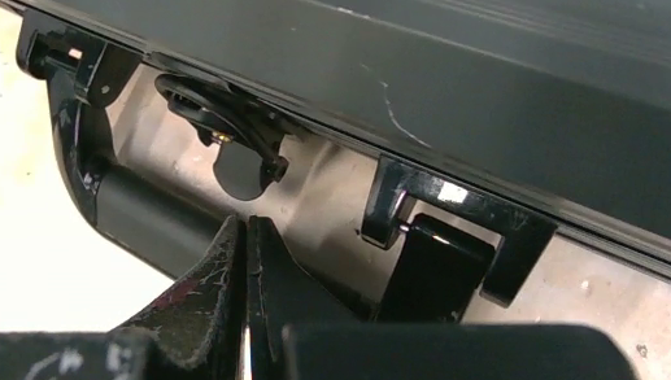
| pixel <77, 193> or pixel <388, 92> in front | pixel <388, 92> |
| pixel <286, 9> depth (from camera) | 3.0 inches |
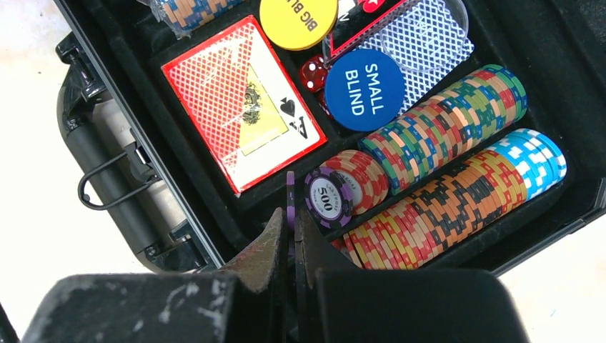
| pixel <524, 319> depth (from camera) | 8.8 inches |
